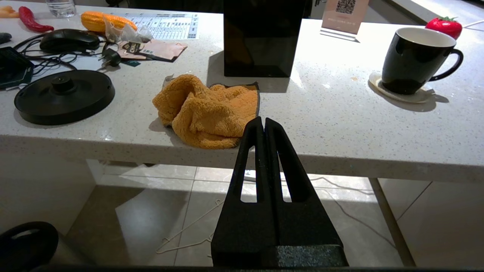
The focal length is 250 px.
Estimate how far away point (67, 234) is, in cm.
119.6
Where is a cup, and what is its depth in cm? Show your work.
Location: (414, 61)
Endpoints: (414, 93), (431, 30)
Span in the image = sqrt((431 - 414)^2 + (93 - 30)^2) = 65 px
Actual span: about 11.5 cm
Depth = focal length * actual span / span in the image = 250 * 11.5 / 65 = 44.2 cm
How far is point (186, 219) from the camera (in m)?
1.25
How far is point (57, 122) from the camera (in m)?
0.34
